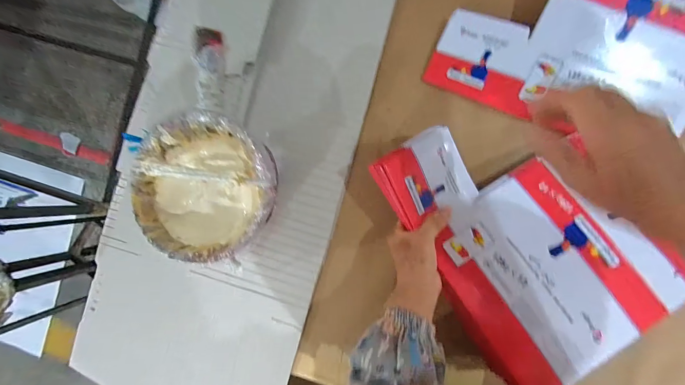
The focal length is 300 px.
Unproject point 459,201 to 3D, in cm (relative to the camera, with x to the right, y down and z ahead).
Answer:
(15.8, 1.2, 40.7)

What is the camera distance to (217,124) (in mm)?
389

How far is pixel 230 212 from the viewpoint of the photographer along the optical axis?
1.429 feet

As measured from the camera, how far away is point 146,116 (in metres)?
0.49

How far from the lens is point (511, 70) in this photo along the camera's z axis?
42.5 centimetres

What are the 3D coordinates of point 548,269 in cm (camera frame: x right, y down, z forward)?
(26.1, 9.7, 38.1)

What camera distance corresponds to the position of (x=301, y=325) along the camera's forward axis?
47.5cm

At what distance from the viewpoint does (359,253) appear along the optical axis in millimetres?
470

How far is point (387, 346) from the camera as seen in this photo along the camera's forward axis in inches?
12.75

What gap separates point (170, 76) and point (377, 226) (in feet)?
1.35

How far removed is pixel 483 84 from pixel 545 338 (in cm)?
34.3

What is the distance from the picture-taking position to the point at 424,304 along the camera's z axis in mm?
356

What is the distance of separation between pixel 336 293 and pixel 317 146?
23.3 cm

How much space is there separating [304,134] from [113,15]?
54.38 inches

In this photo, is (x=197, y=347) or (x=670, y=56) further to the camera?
(x=197, y=347)

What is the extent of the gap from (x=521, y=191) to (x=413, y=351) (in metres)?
0.26

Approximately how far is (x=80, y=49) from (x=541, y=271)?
65.31 inches

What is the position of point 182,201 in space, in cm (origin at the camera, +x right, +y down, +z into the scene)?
(-22.9, 1.3, 43.1)

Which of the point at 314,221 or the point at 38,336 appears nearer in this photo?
the point at 314,221

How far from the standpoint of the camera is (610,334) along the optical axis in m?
0.36

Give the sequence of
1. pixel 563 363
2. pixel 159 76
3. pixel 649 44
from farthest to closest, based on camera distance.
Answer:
pixel 159 76 → pixel 649 44 → pixel 563 363

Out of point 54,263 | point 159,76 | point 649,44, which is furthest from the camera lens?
point 54,263
